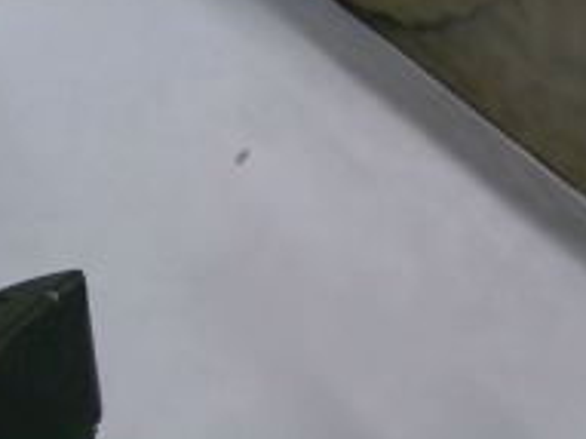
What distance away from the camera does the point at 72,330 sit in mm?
82

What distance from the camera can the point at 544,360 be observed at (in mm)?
186

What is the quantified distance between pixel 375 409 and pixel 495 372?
0.04 m

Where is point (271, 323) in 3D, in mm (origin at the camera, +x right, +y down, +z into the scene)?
(-6, 31, 197)

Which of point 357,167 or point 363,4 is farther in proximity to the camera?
point 363,4

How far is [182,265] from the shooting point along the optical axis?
0.21 metres

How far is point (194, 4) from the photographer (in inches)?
10.56

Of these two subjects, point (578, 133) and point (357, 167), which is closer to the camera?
point (578, 133)

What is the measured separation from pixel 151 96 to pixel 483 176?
119mm

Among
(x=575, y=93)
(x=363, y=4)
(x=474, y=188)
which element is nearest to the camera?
(x=575, y=93)

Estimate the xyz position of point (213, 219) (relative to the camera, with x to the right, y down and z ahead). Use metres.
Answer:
(-0.025, 0.000, 0.217)

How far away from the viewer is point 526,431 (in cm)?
17.6

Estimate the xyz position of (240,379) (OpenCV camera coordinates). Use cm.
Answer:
(-1.4, 4.5, 18.9)

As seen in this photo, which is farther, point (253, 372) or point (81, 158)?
point (81, 158)

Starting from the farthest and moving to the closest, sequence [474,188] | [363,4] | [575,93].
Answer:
[363,4] > [474,188] > [575,93]

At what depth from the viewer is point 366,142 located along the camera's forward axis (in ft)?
0.75

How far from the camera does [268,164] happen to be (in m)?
0.23

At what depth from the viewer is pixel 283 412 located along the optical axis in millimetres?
183

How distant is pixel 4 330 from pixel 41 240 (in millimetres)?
152

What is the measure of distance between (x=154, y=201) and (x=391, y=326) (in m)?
0.09

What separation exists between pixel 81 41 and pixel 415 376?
0.17 metres

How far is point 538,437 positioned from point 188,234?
0.395ft

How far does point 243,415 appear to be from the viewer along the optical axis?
0.603 ft
